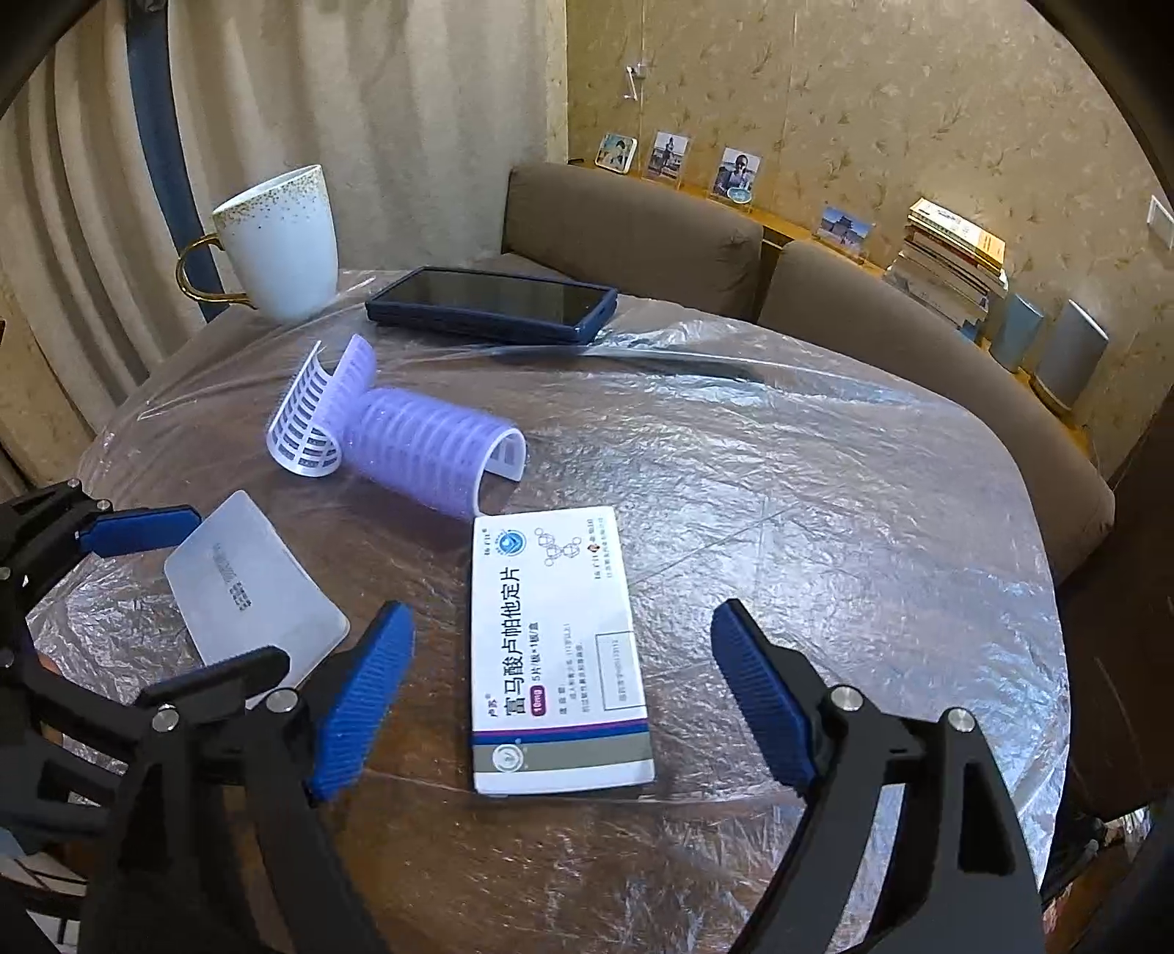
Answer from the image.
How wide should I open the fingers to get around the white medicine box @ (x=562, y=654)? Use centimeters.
5.5 cm

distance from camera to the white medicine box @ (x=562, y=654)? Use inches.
5.7 in

